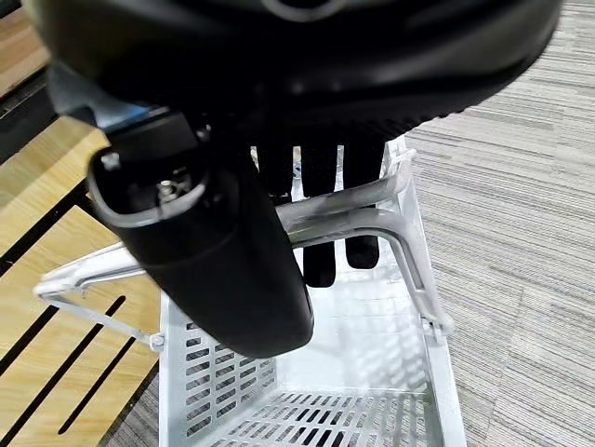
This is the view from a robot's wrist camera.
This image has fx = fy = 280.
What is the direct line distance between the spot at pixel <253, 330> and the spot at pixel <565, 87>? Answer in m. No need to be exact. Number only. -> 1.31
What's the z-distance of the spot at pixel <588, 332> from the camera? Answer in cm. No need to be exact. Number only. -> 53
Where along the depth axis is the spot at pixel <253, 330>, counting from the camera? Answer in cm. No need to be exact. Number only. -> 8
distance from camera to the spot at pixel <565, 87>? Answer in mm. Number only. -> 899
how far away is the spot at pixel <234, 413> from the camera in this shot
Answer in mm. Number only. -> 333
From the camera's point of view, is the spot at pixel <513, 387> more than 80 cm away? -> no
